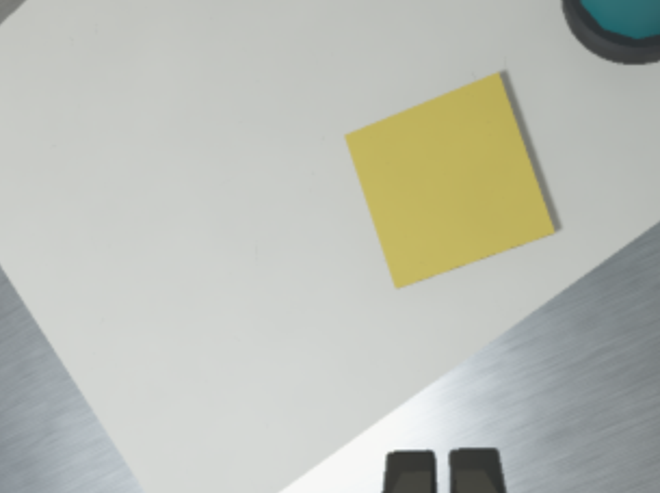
<question>Tell me whether the tile seen at [449, 182] is closer to the camera than pixel [154, 165]. (yes/no)</question>
<answer>Yes</answer>
<question>Tell me whether pixel [176, 189] is closer to the camera than pixel [542, 27]. (yes/no)</question>
<answer>No</answer>
<question>How far away from the viewer does pixel [269, 258] sit?</question>
<answer>Roughly 42.8 cm from the viewpoint.</answer>
<question>Please tell me the depth of pixel [221, 139] as seen from the camera.</question>
<answer>I'd estimate 44.4 cm.</answer>
<question>So how far is pixel [154, 165] from the tile seen at [449, 182]?</question>
<answer>Around 20.4 cm, point to point.</answer>
<question>Camera distance of pixel [143, 478]?</question>
<answer>Around 44.9 cm.</answer>
<question>What's the range from the camera to pixel [271, 169]?</question>
<answer>43.1 cm.</answer>
